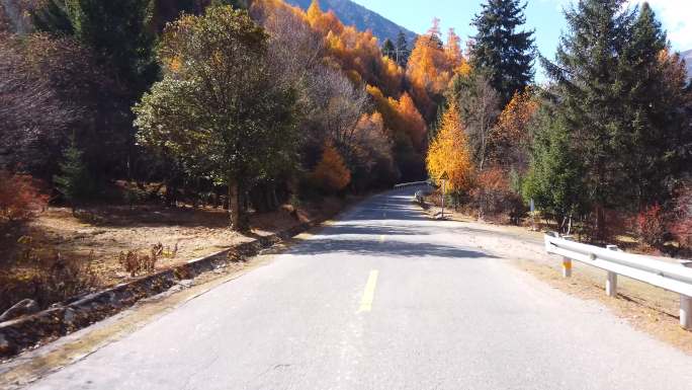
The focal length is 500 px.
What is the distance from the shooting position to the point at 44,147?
22.5 m

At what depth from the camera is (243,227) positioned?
762 inches

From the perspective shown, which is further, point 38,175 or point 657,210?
point 657,210

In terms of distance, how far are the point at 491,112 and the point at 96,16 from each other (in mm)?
29193

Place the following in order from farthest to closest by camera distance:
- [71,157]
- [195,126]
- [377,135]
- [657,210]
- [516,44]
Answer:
[377,135] > [516,44] > [657,210] > [71,157] > [195,126]

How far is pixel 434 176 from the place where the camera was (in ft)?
156

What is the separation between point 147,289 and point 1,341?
3.69 m

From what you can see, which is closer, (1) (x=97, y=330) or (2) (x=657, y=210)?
(1) (x=97, y=330)

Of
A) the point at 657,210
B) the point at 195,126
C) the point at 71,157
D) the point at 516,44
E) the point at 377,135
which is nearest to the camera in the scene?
the point at 195,126

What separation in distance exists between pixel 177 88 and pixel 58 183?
34.5ft

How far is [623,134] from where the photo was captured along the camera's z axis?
98.1 ft

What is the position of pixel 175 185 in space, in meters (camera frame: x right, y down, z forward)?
(-10.02, -0.54, 29.23)

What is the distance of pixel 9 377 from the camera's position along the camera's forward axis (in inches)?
187

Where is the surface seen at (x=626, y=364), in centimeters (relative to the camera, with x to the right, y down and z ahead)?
(280, 169, 496)

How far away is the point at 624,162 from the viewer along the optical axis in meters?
31.6

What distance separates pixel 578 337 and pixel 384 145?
60132 mm

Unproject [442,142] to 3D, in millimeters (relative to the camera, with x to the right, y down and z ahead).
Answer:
(8427, -4588, 43375)

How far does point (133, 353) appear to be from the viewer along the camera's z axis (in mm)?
5395

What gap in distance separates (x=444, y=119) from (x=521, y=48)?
29.9ft

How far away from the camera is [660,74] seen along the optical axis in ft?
102

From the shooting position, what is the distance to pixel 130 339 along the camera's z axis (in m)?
5.93

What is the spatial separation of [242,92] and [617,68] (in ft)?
79.8

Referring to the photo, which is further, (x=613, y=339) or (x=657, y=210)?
(x=657, y=210)
